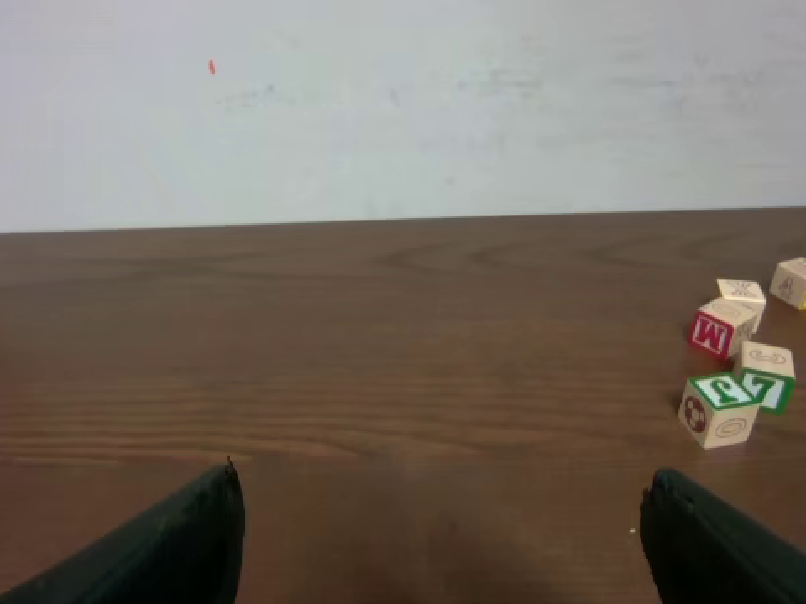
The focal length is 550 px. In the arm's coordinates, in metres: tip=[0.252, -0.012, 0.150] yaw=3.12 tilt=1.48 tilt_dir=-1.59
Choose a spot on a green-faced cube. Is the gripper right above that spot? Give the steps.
Green-faced cube: at (726, 408)
Where the gripper would land: below the image
Offset right in the image ≈ 0.155 m
Offset up in the image ≈ 0.165 m
Image right, in the arm's axes = (cos(yaw), sin(yaw)) = (cos(3.12), sin(3.12)) = (-1.000, 0.022)
Image up, in the arm's axes = (-sin(yaw), cos(yaw)) = (-0.022, -1.000)
Move = offset right × image right + offset up × image up = 0.155 × (-1.000, 0.022) + 0.165 × (-0.022, -1.000) = (-0.159, -0.162) m
New position = tip + move = (0.252, -0.012) + (-0.159, -0.162) = (0.093, -0.174) m
Length of the move = √((-0.159)² + (-0.162)²) = 0.227 m
Lined up (within 0.02 m)? 0.227 ≥ 0.02, so no
